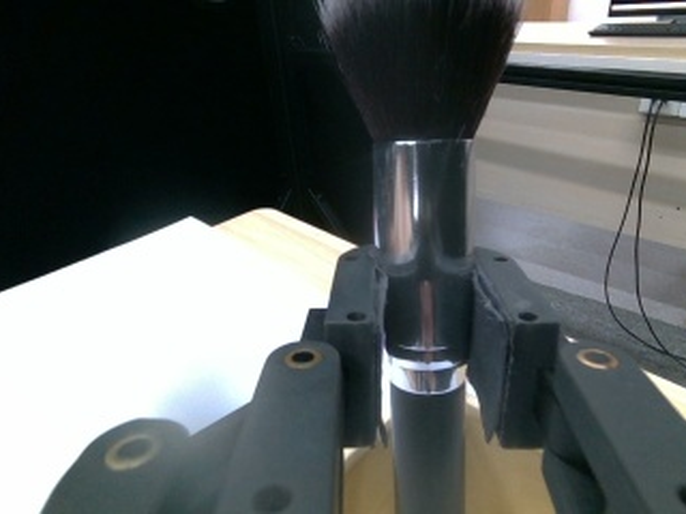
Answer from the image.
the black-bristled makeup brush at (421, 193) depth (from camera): 8.1 cm
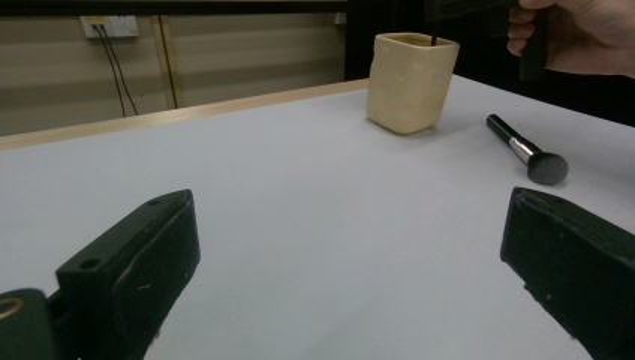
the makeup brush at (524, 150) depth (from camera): 37.3 cm
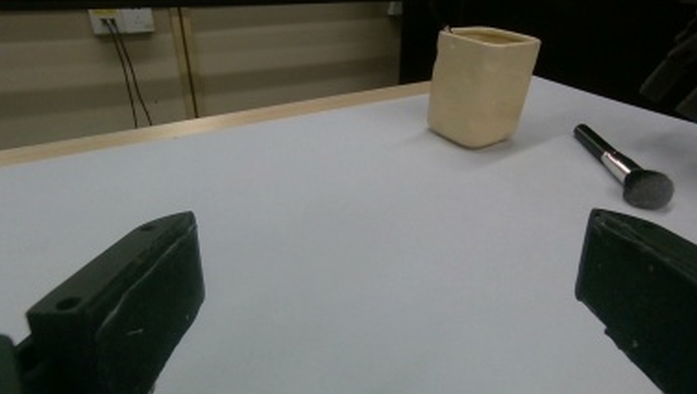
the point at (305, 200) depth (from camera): 33.1 cm
